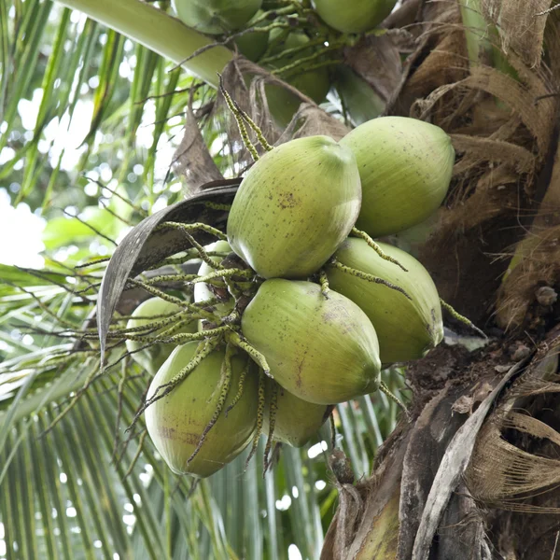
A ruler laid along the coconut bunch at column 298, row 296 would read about 62 cm.
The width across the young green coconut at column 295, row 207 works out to 16 cm.
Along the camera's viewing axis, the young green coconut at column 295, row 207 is 154 cm out.
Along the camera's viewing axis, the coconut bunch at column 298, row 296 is 155 cm out.
